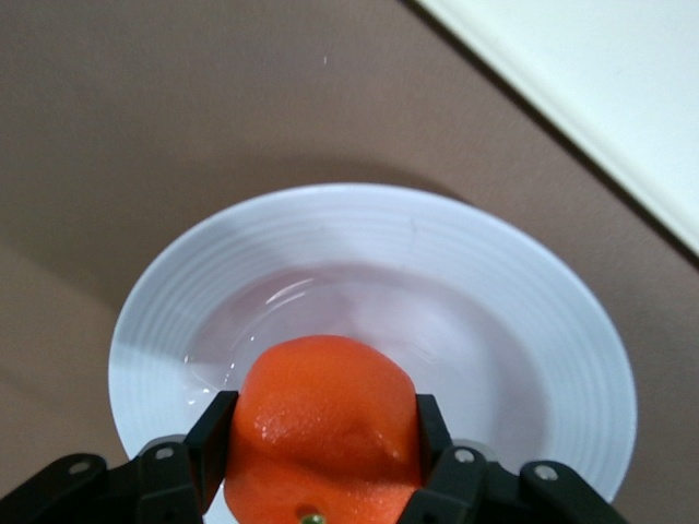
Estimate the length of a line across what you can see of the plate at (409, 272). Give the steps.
True size ≈ 19.1 cm
Edge pixels: (122, 309), (625, 354)
Apparent size = sqrt((625 - 122)^2 + (354 - 309)^2) = 505 px
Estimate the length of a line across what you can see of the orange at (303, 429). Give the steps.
True size ≈ 5.9 cm
Edge pixels: (232, 429), (417, 429)
Apparent size = 417 - 232 = 185 px
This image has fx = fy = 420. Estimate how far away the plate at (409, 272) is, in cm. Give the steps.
Distance = focal length * true size / apparent size = 420 * 19.1 / 505 = 15.9 cm
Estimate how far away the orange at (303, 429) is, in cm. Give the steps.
Distance = focal length * true size / apparent size = 420 * 5.9 / 185 = 13.4 cm
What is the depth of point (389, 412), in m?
0.134
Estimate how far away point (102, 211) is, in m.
0.184
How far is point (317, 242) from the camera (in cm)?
15.4
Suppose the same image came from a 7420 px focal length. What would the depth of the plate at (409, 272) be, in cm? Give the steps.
Distance = focal length * true size / apparent size = 7420 * 19.1 / 505 = 280.6 cm
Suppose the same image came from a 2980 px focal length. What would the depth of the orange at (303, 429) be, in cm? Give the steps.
Distance = focal length * true size / apparent size = 2980 * 5.9 / 185 = 95.0 cm
